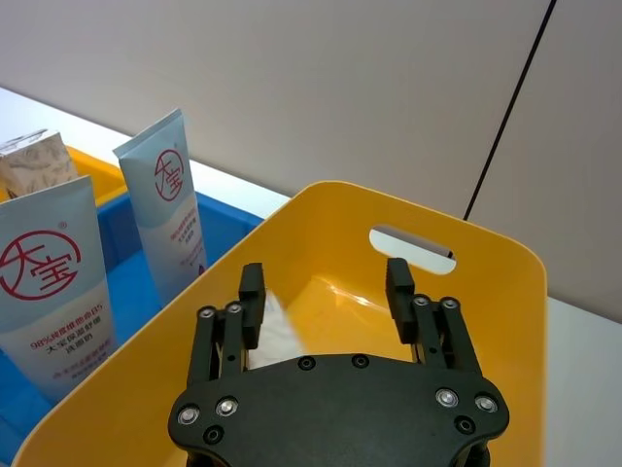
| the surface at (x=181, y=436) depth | 10.1 cm |
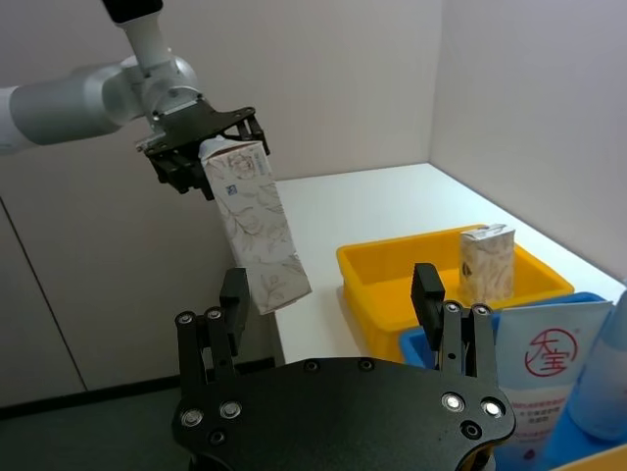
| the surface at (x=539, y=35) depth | 57.6 cm |
